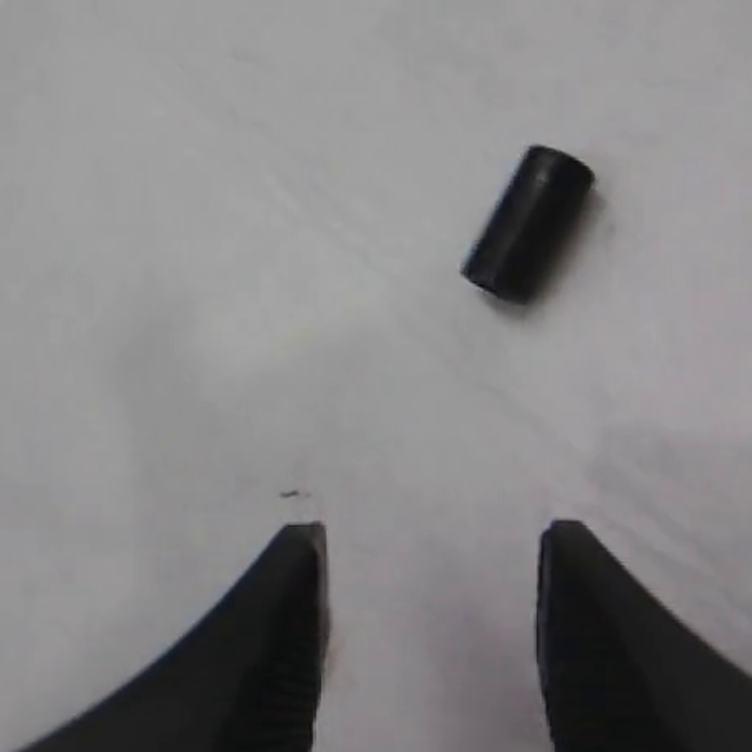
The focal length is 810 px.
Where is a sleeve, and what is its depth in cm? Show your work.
Position in the image: (529, 224)
Edge pixels: (492, 296), (569, 157)
Apparent size = sqrt((569 - 492)^2 + (296 - 157)^2) = 159 px
Real size: about 3.5 cm
Depth = focal length * real size / apparent size = 810 * 3.5 / 159 = 17.8 cm
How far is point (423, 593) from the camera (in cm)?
19.3
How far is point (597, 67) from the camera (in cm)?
19.9
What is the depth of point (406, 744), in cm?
18.9
